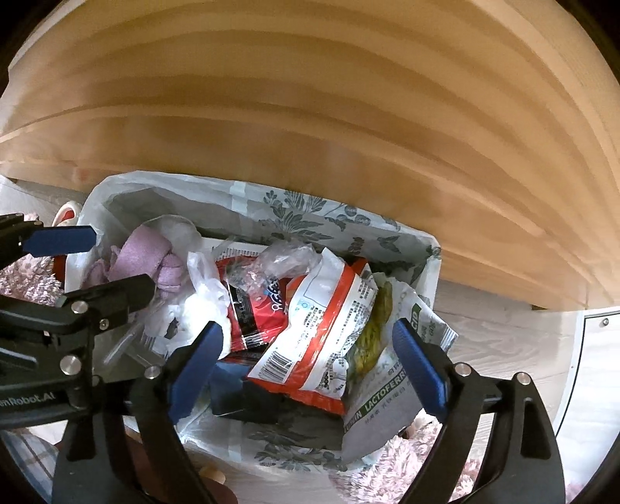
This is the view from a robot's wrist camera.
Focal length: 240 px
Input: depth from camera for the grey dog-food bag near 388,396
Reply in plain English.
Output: Along the camera's viewing axis, the grey dog-food bag near 388,396 is 0.130 meters out.
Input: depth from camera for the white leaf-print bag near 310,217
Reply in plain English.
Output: Along the camera's viewing axis, the white leaf-print bag near 310,217 is 0.157 meters out.
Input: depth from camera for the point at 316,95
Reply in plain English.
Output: Along the camera's viewing axis, the point at 316,95 is 0.070 meters out.
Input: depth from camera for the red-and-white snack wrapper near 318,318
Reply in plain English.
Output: Along the camera's viewing axis, the red-and-white snack wrapper near 318,318 is 0.164 meters out.
